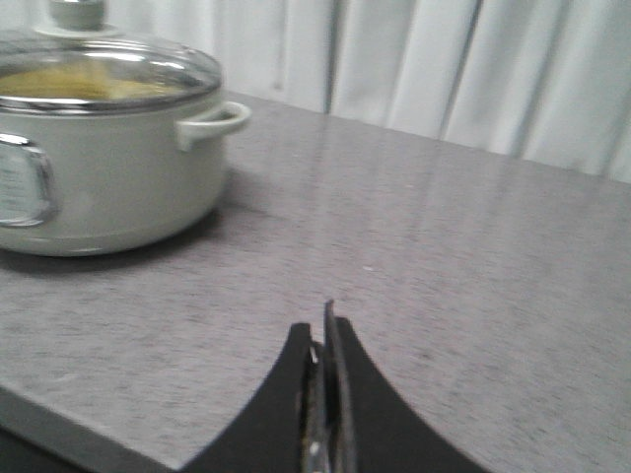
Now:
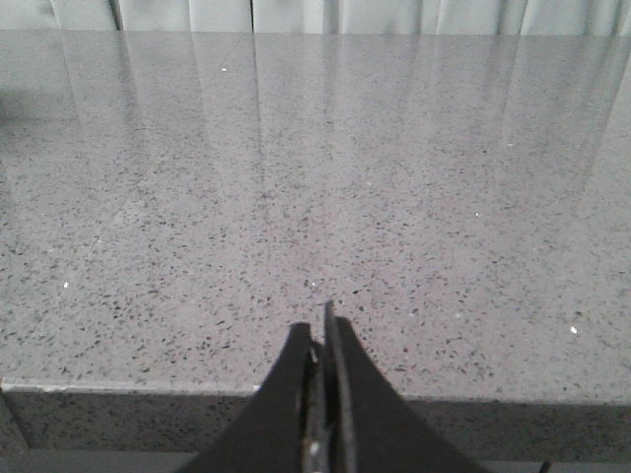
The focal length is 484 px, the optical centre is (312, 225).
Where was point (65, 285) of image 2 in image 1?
hidden
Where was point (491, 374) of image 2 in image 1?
out of view
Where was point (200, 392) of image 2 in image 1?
out of view
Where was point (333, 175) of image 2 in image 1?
[491, 350]
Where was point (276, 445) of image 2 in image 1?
on the gripper
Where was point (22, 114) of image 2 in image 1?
[248, 202]
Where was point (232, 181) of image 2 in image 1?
[402, 329]
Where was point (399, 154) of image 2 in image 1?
[557, 342]
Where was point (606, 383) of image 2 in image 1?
out of view
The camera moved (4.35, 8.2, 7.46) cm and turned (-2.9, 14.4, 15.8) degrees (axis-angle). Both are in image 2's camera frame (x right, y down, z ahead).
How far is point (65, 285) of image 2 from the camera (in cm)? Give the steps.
Match in image 1: hidden, so can't triangulate
Depth ≈ 23.0 cm
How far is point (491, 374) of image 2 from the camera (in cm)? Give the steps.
Match in image 1: out of view, so can't triangulate
Depth ≈ 18.7 cm
